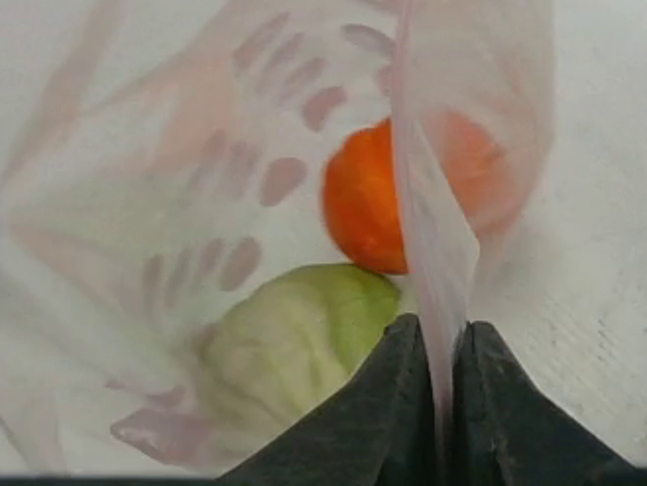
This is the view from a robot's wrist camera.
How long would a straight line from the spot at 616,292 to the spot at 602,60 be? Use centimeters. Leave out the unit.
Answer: 12.9
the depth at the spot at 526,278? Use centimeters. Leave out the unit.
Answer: 43.6
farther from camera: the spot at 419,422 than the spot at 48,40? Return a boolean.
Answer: false
